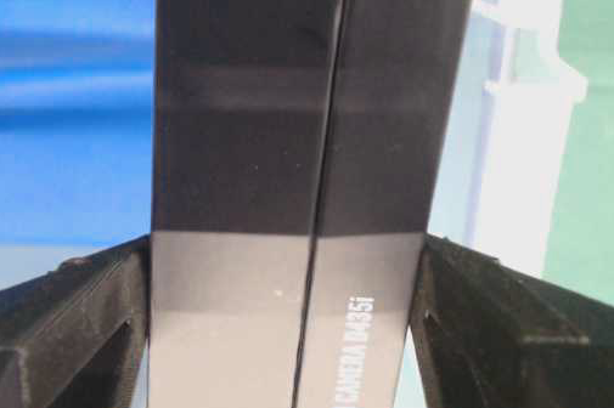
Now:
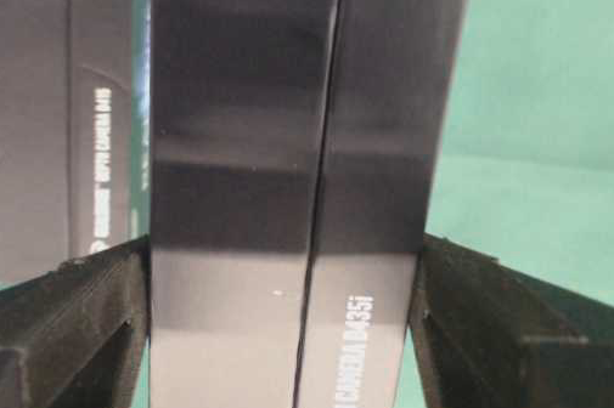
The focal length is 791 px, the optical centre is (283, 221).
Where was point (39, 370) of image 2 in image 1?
on the gripper
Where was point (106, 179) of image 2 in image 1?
out of view
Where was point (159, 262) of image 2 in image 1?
moved
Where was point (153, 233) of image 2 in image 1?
moved
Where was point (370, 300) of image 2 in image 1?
moved
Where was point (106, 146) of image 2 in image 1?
out of view
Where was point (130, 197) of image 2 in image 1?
out of view
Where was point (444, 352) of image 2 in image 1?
on the gripper
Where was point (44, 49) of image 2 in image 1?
out of view
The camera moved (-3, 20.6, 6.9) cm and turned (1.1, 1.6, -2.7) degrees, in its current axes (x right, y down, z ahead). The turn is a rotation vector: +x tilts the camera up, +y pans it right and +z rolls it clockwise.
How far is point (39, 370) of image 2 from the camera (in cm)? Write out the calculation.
In image 1: it moves with the camera, so can't triangulate
Estimated depth ~ 10.3 cm
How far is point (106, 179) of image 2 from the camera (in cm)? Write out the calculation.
In image 1: out of view, so can't triangulate
Estimated depth ~ 31.2 cm
